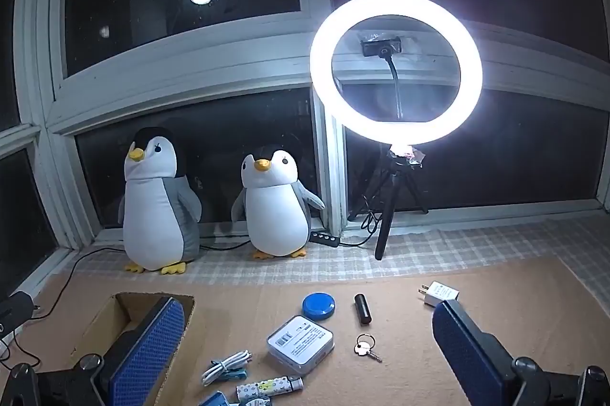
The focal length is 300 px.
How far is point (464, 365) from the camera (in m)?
0.08
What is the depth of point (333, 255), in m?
0.57
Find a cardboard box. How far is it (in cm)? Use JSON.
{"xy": [123, 311], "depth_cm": 41.3}
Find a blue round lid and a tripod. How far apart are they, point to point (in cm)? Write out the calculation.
Blue round lid: at (320, 304), depth ≈ 43.4 cm
Tripod: at (400, 169), depth ≈ 51.6 cm
Difference in the image plane ≈ 26.6 cm
Depth difference = 51.6 - 43.4 = 8.2 cm
Distance = √(difference in the image plane² + depth difference²) = √(26.6² + 8.2²) = 27.8 cm
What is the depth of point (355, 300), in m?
0.44
